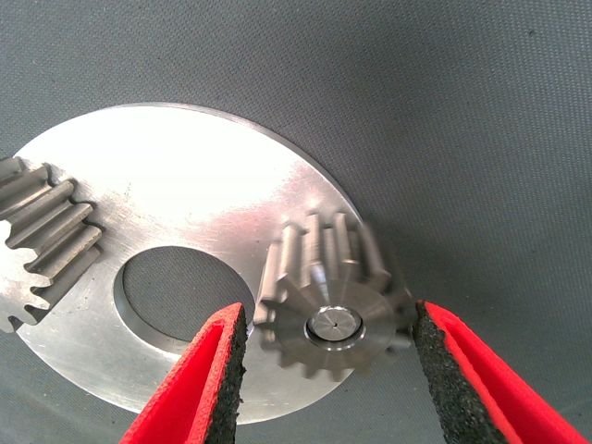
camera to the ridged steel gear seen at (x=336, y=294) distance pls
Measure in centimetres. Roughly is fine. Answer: 8 cm
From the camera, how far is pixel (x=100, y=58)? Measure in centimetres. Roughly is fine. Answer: 9 cm
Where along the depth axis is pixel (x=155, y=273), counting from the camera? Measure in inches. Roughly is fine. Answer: 5 in
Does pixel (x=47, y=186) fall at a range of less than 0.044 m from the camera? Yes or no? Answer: no
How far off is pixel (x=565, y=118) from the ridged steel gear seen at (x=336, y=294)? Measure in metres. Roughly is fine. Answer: 0.08 m
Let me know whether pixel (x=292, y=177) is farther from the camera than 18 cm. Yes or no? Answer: no
